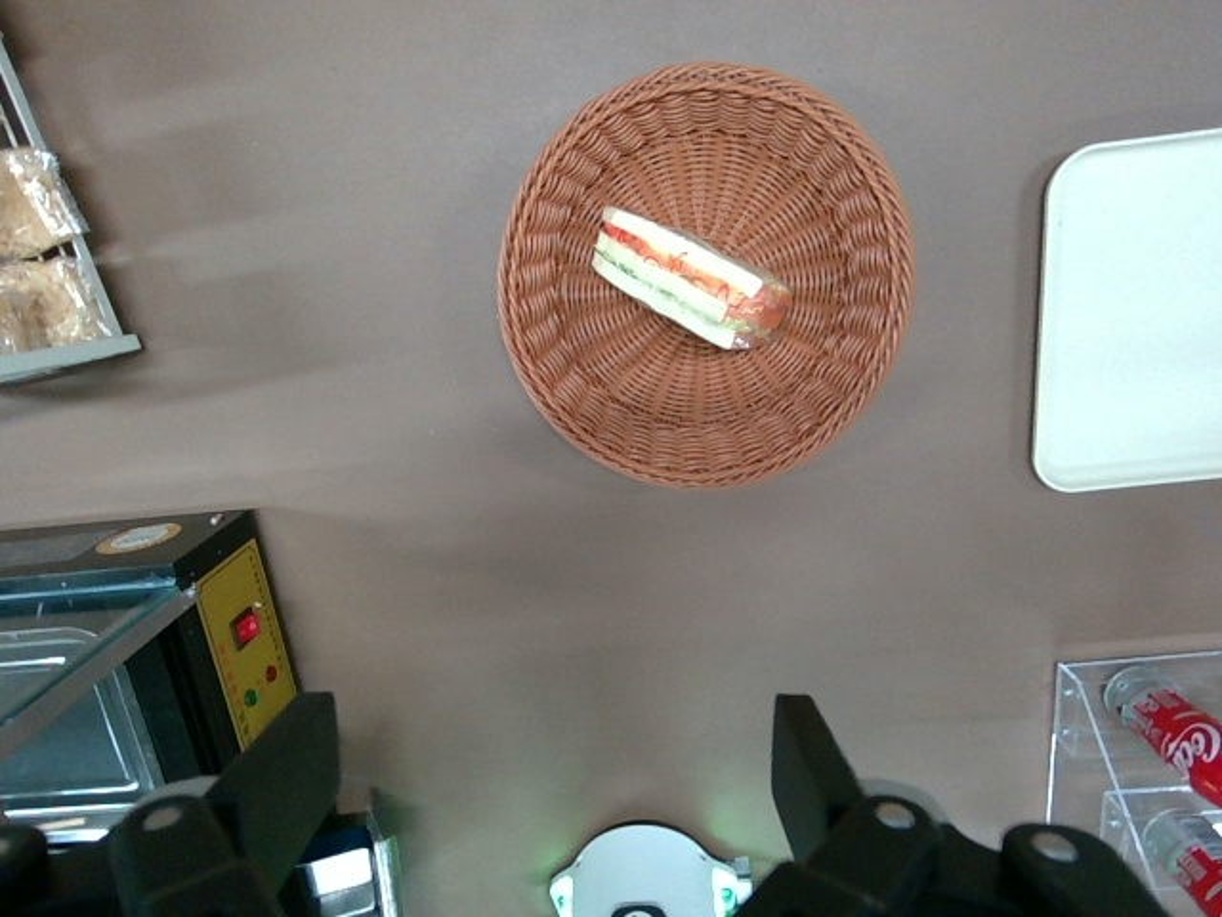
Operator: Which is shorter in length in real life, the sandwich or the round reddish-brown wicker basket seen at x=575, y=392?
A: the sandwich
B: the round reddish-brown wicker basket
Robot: A: the sandwich
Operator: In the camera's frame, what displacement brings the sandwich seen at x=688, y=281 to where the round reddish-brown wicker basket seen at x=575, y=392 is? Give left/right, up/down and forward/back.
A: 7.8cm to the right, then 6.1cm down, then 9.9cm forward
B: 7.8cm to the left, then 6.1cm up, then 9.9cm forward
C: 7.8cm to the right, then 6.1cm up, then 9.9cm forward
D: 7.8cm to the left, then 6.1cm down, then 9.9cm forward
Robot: D: 7.8cm to the left, then 6.1cm down, then 9.9cm forward
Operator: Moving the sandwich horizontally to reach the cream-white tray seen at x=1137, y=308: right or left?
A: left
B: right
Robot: B: right
